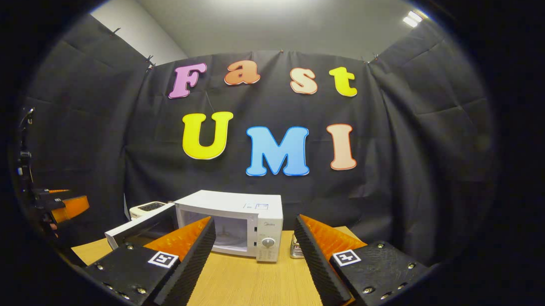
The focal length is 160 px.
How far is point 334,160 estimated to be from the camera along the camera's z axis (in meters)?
0.877

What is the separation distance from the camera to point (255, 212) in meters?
0.486

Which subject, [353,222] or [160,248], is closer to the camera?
[160,248]

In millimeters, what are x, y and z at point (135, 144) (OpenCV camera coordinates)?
(-975, -67, 828)

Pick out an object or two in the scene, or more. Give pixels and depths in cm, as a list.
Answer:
- microwave (233, 215): 48.5 cm

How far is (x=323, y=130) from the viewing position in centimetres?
90.1

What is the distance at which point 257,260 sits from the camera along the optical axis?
464mm

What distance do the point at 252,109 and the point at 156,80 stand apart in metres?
0.883

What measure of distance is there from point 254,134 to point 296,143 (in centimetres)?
24.2

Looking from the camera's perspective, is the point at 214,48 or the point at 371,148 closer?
the point at 371,148

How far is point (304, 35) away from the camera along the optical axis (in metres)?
1.702

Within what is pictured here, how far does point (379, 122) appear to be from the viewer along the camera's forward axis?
0.870m

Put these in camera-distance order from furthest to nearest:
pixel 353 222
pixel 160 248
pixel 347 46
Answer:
pixel 347 46
pixel 353 222
pixel 160 248

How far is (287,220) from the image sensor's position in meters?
0.825

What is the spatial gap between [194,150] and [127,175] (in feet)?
2.065

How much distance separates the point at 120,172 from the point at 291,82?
138.5cm

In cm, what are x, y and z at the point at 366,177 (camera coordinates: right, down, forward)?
(58.0, 17.2, 84.5)

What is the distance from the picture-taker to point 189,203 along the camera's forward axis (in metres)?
0.512
